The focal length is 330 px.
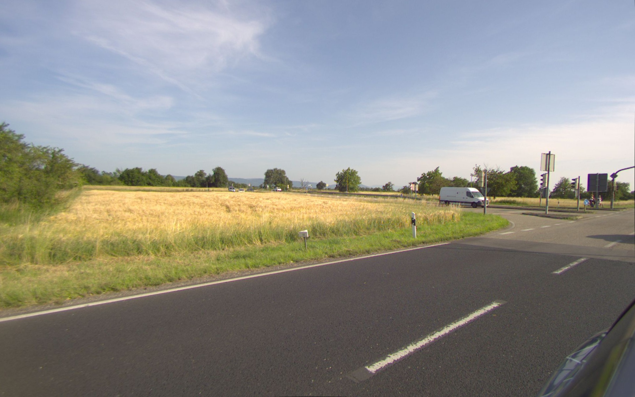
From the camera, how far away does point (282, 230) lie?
11.4 metres

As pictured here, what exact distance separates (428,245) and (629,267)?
4.54 metres

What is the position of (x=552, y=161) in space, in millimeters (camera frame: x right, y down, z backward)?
(21049, -2777, -28839)

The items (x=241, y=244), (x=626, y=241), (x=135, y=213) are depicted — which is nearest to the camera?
(x=241, y=244)

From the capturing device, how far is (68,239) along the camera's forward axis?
802 cm

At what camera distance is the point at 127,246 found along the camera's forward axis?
27.6 feet

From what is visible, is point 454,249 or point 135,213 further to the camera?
point 135,213

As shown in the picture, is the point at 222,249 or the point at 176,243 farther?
the point at 222,249

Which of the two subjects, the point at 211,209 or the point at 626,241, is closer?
the point at 626,241

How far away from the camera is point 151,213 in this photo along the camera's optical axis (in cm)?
1619

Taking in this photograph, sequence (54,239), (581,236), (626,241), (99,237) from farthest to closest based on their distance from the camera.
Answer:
1. (581,236)
2. (626,241)
3. (99,237)
4. (54,239)

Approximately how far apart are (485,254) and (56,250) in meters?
10.6

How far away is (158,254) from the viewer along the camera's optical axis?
855cm

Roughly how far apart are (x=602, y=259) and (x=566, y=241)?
3.91 m

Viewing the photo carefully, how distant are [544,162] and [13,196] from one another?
37052 millimetres

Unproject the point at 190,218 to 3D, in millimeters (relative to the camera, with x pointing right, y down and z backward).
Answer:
(-5708, 1065, -15221)

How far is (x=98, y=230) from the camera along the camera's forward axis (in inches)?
380

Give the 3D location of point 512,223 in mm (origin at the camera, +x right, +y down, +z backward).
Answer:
(11504, 1625, -18993)

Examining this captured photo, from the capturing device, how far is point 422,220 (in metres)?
17.8

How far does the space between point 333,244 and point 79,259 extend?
646cm

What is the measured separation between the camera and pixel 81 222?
498 inches

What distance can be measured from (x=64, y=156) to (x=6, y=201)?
24331 millimetres

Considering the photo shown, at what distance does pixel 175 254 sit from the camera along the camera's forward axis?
868cm
